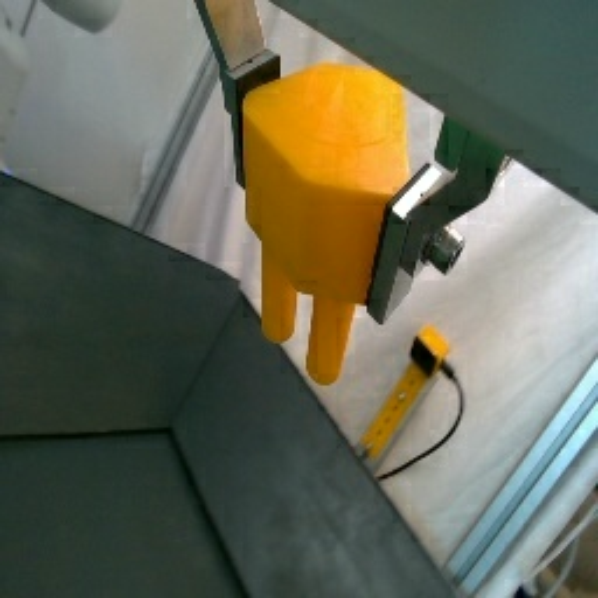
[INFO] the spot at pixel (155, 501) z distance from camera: 45.2 centimetres
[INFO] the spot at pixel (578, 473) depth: 44.1 centimetres
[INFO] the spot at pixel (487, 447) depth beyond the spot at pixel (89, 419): 7.8 centimetres
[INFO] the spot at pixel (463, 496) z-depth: 53.2 centimetres
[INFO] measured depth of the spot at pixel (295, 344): 69.5 centimetres
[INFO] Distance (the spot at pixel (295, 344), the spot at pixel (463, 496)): 33.2 centimetres
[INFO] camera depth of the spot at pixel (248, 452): 52.9 centimetres
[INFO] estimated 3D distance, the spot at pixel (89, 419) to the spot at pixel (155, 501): 11.1 centimetres
